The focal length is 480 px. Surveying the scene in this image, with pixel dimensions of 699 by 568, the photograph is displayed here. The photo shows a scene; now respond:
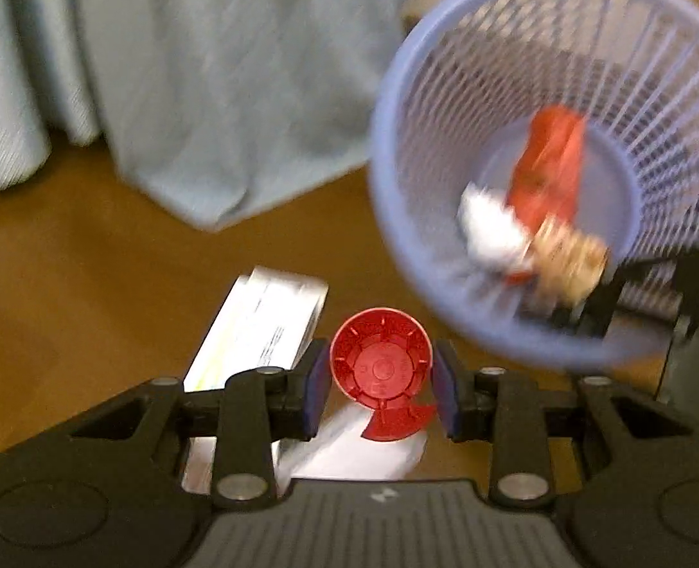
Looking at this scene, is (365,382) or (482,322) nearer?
(365,382)

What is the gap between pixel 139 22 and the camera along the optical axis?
0.364 m

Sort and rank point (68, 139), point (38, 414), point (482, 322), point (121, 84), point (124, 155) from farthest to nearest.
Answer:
point (68, 139) → point (124, 155) → point (121, 84) → point (38, 414) → point (482, 322)

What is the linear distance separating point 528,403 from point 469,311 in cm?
15.6

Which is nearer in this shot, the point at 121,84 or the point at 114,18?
the point at 114,18

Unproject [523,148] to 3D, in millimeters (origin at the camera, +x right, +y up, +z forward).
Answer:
(150, 116, 384)

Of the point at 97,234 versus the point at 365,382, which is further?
the point at 97,234

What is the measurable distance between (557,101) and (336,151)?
0.797 ft

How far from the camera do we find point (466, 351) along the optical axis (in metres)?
0.365

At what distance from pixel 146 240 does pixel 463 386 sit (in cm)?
41.5

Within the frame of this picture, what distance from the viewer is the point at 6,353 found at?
1.173ft

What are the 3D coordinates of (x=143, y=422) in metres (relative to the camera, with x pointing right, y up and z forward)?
(-0.037, -0.025, 0.079)

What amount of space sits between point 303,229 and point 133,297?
173mm

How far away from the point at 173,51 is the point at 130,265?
7.99 inches

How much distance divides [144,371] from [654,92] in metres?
0.436

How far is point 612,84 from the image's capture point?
0.998 feet

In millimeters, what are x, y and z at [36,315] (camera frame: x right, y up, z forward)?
(-297, -37, 387)

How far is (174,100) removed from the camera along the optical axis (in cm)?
41.8

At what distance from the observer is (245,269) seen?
1.392 feet

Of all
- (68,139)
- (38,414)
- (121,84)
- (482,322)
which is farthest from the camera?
(68,139)

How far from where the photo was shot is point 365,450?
0.312 meters

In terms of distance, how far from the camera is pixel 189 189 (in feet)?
1.543

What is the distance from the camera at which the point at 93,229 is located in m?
0.460
